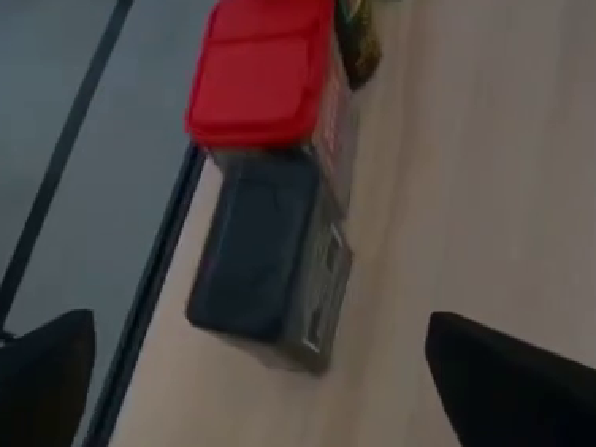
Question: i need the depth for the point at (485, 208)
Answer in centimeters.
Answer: 22.0 centimeters

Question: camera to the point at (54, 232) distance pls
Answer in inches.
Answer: 56.7 inches

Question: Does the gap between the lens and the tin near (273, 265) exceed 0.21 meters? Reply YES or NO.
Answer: NO

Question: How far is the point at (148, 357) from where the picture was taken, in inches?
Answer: 9.0 inches

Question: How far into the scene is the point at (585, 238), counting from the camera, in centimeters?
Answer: 20.7 centimeters

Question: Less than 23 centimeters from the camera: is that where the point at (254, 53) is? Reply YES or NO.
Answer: YES

